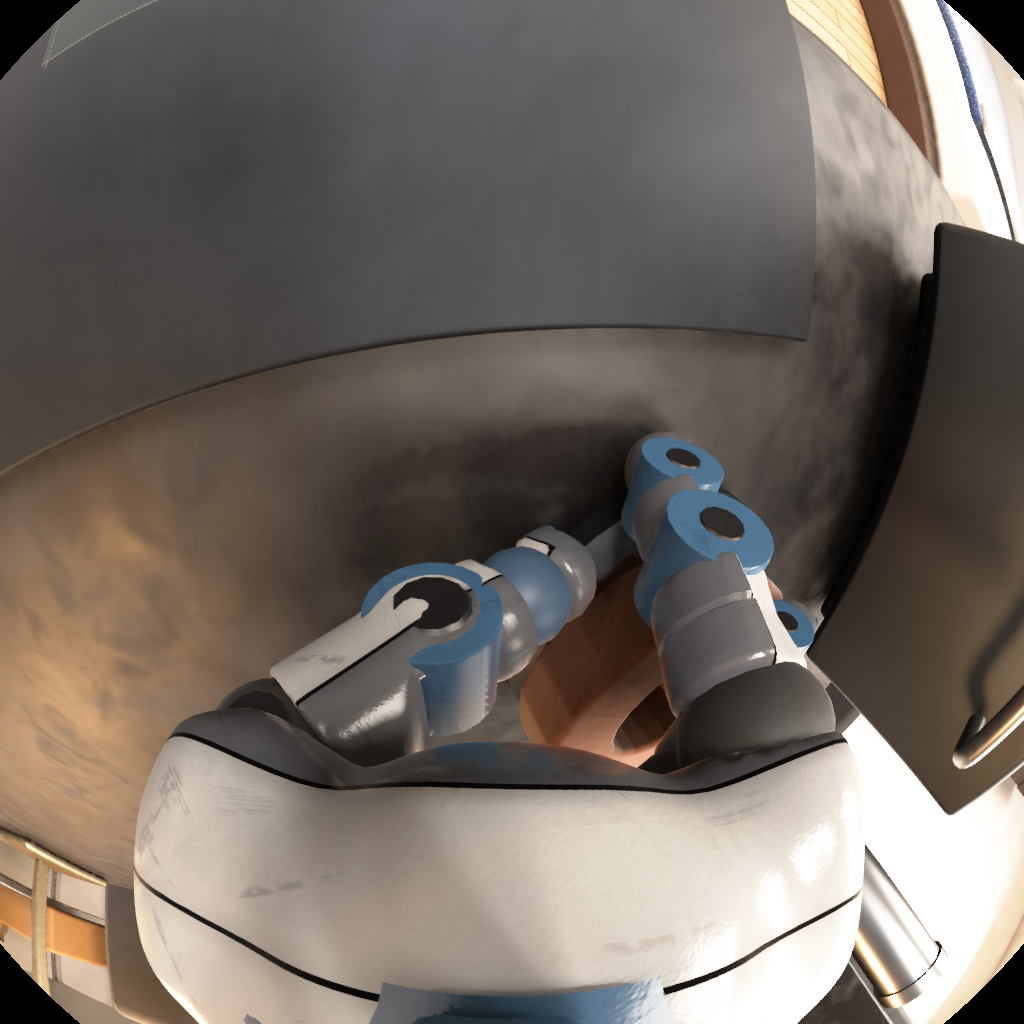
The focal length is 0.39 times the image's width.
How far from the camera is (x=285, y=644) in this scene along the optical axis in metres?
0.103

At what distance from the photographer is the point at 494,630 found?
67 millimetres

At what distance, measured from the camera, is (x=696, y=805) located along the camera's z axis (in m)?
0.031

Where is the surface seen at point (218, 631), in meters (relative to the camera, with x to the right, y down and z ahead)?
(-0.086, 0.035, 0.093)

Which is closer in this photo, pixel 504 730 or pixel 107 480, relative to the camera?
pixel 107 480

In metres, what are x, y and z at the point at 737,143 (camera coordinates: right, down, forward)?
(0.059, -0.097, 0.062)

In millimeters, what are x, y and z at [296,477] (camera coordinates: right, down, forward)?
(-49, -8, 82)

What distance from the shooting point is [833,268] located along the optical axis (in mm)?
101

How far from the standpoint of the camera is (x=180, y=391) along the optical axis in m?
0.057

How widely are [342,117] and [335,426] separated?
0.064 metres

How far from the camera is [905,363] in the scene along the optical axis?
0.151 meters

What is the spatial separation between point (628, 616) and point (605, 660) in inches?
0.50

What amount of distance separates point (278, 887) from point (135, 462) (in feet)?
0.300

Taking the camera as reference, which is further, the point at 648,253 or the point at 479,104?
the point at 648,253

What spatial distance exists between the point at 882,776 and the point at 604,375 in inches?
110.84

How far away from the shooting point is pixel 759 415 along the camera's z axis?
12.2cm

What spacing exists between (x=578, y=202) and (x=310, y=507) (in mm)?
89

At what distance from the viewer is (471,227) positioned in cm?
6.2

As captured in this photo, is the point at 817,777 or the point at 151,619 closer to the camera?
the point at 817,777

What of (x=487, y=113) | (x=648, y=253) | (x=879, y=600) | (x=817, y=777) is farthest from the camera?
(x=879, y=600)

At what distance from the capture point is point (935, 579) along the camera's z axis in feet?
0.399

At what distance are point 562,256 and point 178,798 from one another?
10.4cm

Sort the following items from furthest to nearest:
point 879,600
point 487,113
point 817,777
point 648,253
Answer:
point 879,600, point 648,253, point 487,113, point 817,777
